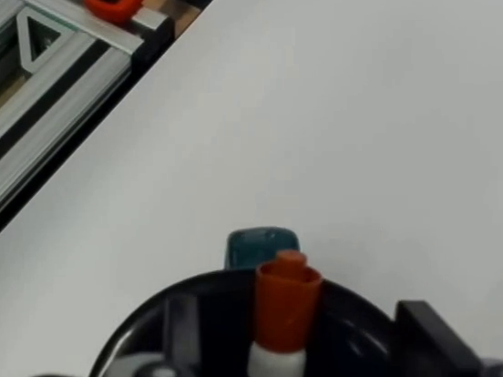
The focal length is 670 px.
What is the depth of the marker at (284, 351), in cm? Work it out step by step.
Actual size ≈ 1.5 cm
Edge pixels: (252, 345), (304, 355)
Apparent size = √((304 − 252)² + (355 − 345)²) = 53 px
Distance = focal length × actual size ÷ apparent size = 670 × 1.5 ÷ 53 = 19.0 cm
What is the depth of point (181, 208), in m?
0.328
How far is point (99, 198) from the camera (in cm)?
33.1
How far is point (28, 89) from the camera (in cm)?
35.6
